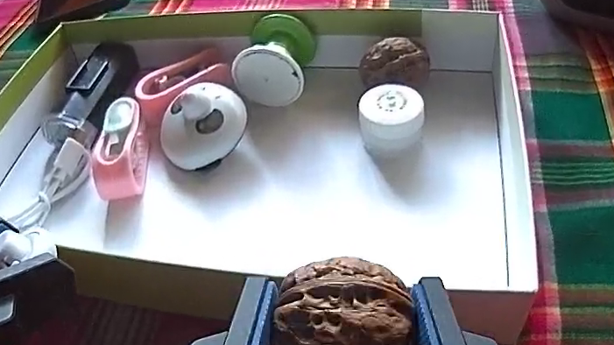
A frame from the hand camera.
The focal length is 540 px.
Would you mind estimating how wide the white cap at (392, 109) is? Use inches. Format: JSON
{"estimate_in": 1.0}
how far away is the white cap at (392, 109) from the camera in this shot
Use inches. Format: JSON
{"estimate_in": 8.5}
Between the shallow green-and-white box at (299, 192) and the white cap at (392, 109), how far is it? Use inches. Format: JSON
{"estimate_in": 2.0}
